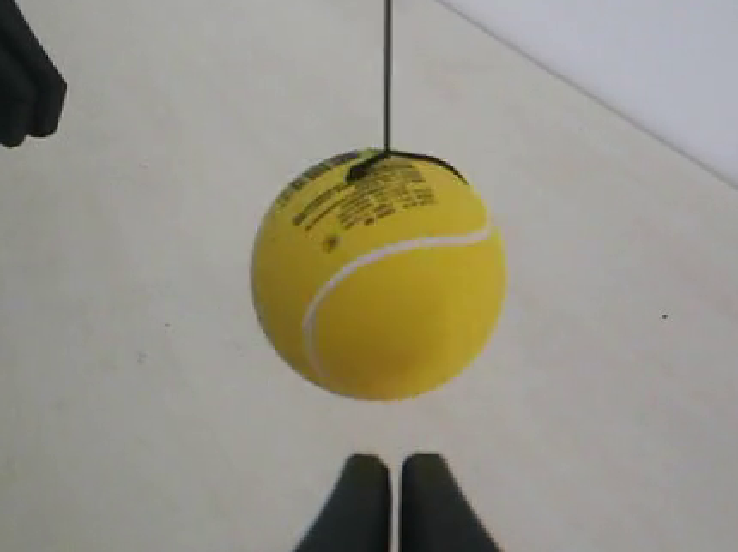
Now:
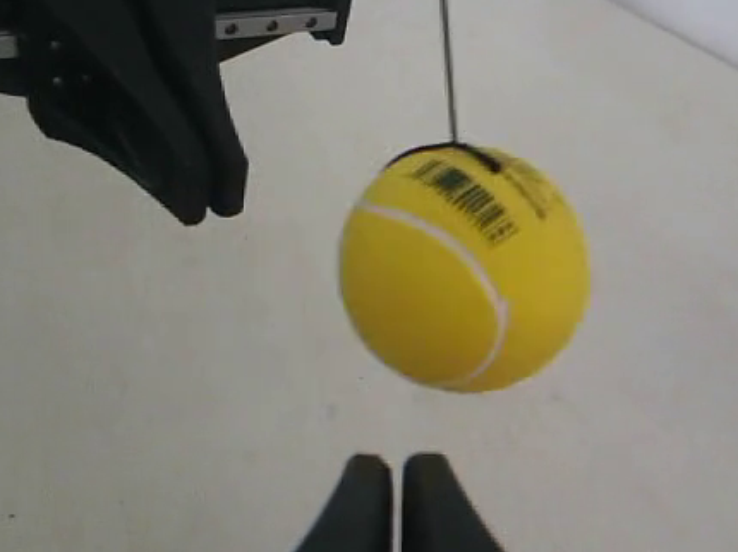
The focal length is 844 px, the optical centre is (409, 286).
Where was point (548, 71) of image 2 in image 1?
[328, 32]
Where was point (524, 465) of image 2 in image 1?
[330, 396]
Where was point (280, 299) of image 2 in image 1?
[74, 254]
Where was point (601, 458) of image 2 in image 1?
hidden
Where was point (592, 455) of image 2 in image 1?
hidden
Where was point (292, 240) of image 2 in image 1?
[81, 195]
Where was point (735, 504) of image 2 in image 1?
[508, 415]
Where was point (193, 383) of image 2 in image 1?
out of view
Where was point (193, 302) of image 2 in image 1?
out of view
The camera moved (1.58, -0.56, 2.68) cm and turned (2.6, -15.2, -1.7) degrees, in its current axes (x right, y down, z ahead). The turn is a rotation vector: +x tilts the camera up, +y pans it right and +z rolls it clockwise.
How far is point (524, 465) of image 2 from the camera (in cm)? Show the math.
Match in image 1: (330, 396)
Lens distortion: small
With the camera's turn undone = (330, 396) rotated by (-2.6, 15.2, 1.7) degrees = (552, 438)
Disparity in x = 552 - 524 = 28 px
Pixels from centre = 552 - 409 = 143 px
Depth = (focal length · move right - pixels from centre · move ahead) / disparity = (844 · 1.58 - 143 · 2.68) / 28 = (1333.52 - 383.24) / 28 = 950.28 / 28 = 33.9 cm
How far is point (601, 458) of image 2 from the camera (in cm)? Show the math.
Match in image 1: hidden, so can't triangulate
Depth ≈ 33.4 cm
